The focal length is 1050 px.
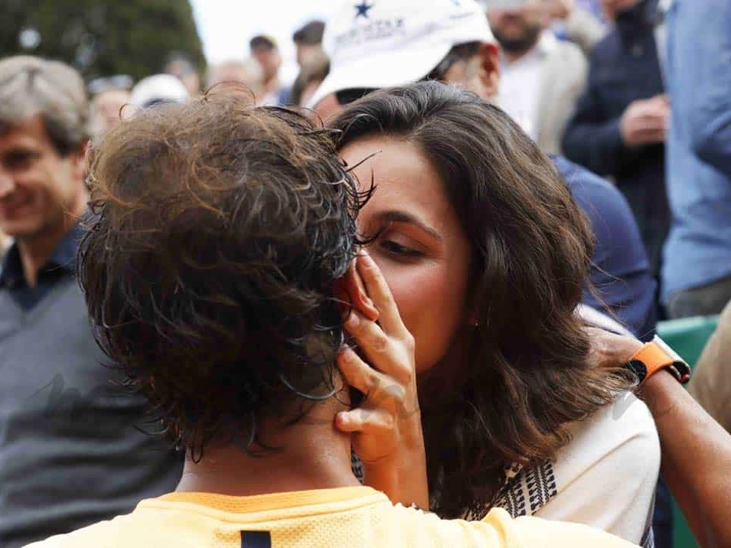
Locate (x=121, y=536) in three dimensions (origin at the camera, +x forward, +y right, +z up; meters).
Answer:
(1.35, -0.31, -0.34)

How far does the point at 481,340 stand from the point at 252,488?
0.75m

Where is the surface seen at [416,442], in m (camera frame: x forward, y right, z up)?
(1.73, 0.08, -0.28)

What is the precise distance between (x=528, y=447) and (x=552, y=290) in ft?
1.02

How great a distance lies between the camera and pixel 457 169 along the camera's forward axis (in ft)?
6.53

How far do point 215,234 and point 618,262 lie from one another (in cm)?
165

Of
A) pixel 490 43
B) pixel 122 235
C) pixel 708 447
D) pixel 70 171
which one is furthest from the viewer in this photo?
pixel 70 171

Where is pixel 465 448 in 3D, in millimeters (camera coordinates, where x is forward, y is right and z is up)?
(1941, 184, -322)

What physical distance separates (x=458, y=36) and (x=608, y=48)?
6.88ft

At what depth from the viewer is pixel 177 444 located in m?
1.51

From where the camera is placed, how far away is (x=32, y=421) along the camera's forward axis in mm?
3138

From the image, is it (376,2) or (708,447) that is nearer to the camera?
(708,447)

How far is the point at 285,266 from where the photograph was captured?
1.34m

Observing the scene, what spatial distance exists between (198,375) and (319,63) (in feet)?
9.41

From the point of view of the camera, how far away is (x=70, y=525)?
3.05 m

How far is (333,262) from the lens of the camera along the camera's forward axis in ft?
4.63

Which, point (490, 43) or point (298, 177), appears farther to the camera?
point (490, 43)

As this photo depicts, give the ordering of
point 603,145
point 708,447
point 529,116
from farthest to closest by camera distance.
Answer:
point 529,116 → point 603,145 → point 708,447

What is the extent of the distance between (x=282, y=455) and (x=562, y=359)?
0.74 meters

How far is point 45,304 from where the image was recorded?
10.9 feet

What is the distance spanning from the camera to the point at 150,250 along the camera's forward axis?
1325 millimetres

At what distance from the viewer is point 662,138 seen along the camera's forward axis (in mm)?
4568

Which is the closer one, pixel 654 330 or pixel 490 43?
pixel 654 330
